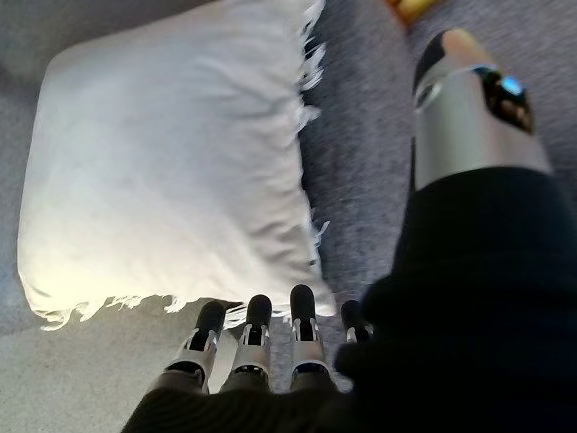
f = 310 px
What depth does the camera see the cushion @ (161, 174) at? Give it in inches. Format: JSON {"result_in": 11.0}
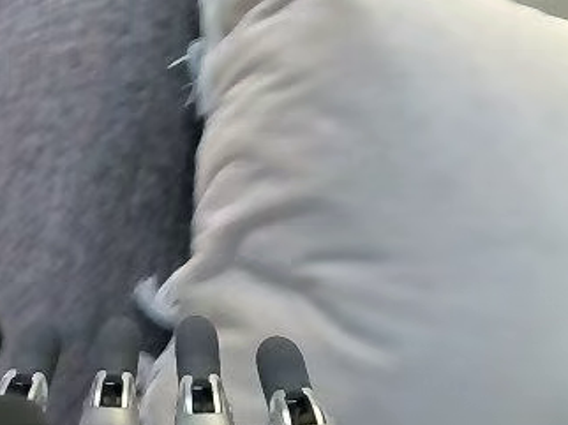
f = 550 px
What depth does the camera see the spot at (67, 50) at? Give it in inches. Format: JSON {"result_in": 14.0}
